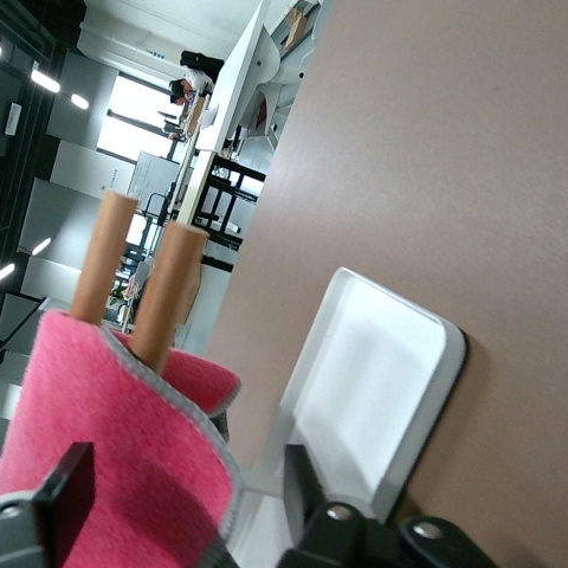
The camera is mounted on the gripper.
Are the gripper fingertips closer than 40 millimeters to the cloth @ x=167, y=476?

yes

